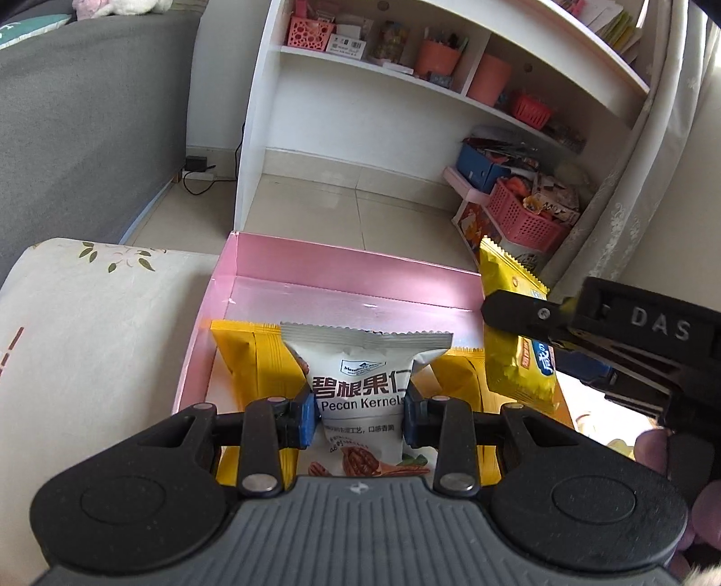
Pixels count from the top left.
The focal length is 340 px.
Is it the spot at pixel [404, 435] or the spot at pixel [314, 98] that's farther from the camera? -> the spot at pixel [314, 98]
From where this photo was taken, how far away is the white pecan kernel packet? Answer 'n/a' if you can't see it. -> 12.8 cm
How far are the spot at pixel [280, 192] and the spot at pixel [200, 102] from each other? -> 38.8 cm
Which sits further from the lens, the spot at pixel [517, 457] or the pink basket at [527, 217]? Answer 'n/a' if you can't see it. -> the pink basket at [527, 217]
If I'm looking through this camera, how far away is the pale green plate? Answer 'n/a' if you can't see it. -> n/a
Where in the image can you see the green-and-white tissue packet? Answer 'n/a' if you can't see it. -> n/a
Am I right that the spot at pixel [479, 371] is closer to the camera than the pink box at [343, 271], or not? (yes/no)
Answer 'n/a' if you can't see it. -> yes
